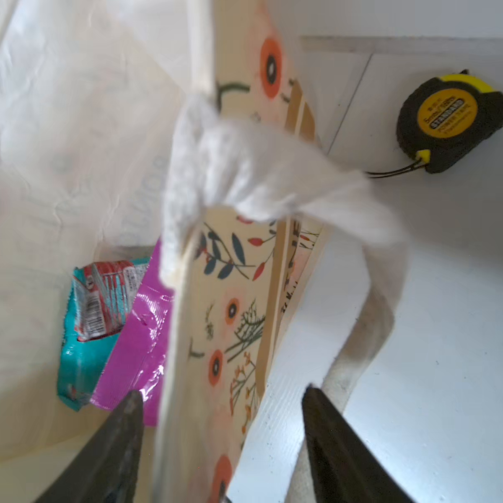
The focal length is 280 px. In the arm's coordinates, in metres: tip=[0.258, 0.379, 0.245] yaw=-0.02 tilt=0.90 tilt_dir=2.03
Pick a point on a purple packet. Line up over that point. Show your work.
Purple packet: at (143, 340)
Going straight down, the gripper lands at: (333, 360)
Error right in the image ≈ -0.109 m
Error up in the image ≈ 0.019 m
Image right, in the arm's axes = (cos(yaw), sin(yaw)) = (cos(-0.02), sin(-0.02)) = (1.000, -0.020)
Image up, in the arm's axes = (-sin(yaw), cos(yaw)) = (0.020, 1.000)
Move = error right * image right + error up * image up = -0.109 * (1.000, -0.020) + 0.019 * (0.020, 1.000) = (-0.109, 0.021) m
Target = tip + move = (0.258, 0.379) + (-0.109, 0.021) = (0.149, 0.400) m
Length of the move = sqrt((-0.109)^2 + 0.021^2) = 0.111 m
Lined up already (within 0.02 m)? 0.111 >= 0.02, so no
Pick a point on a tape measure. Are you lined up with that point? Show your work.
Tape measure: at (452, 117)
Going straight down, the gripper lands at: (333, 360)
Error right in the image ≈ 0.124 m
Error up in the image ≈ 0.188 m
Image right, in the arm's axes = (cos(yaw), sin(yaw)) = (cos(-0.02), sin(-0.02)) = (1.000, -0.020)
Image up, in the arm's axes = (-sin(yaw), cos(yaw)) = (0.020, 1.000)
Move = error right * image right + error up * image up = 0.124 * (1.000, -0.020) + 0.188 * (0.020, 1.000) = (0.128, 0.186) m
Target = tip + move = (0.258, 0.379) + (0.128, 0.186) = (0.386, 0.565) m
Length of the move = sqrt(0.128^2 + 0.186^2) = 0.226 m
Lined up (within 0.02 m)? 0.226 >= 0.02, so no
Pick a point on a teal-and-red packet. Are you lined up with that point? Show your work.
Teal-and-red packet: at (99, 313)
Going straight down, the gripper lands at: (333, 360)
Error right in the image ≈ -0.166 m
Error up in the image ≈ 0.039 m
Image right, in the arm's axes = (cos(yaw), sin(yaw)) = (cos(-0.02), sin(-0.02)) = (1.000, -0.020)
Image up, in the arm's axes = (-sin(yaw), cos(yaw)) = (0.020, 1.000)
Move = error right * image right + error up * image up = -0.166 * (1.000, -0.020) + 0.039 * (0.020, 1.000) = (-0.165, 0.042) m
Target = tip + move = (0.258, 0.379) + (-0.165, 0.042) = (0.093, 0.421) m
Length of the move = sqrt((-0.165)^2 + 0.042^2) = 0.170 m
Lined up (within 0.02 m)? 0.170 >= 0.02, so no
